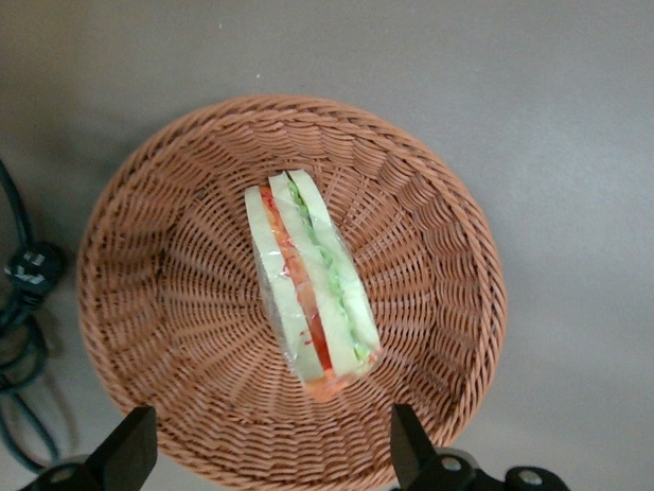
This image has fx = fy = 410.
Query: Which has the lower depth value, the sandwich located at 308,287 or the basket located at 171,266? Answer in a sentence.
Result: For the sandwich located at 308,287 versus the basket located at 171,266, closer to the camera is the sandwich.
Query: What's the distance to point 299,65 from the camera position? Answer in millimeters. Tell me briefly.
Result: The z-distance from the camera to point 299,65 is 294 millimeters.
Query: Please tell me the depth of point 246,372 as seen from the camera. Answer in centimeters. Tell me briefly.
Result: Point 246,372 lies at roughly 33.3 centimeters from the camera.
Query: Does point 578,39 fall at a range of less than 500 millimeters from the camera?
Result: yes
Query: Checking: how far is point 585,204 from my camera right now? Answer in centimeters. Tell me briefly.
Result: The z-distance from the camera to point 585,204 is 29.7 centimeters.
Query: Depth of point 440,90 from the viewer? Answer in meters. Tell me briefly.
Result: The z-distance from the camera to point 440,90 is 0.289 meters.
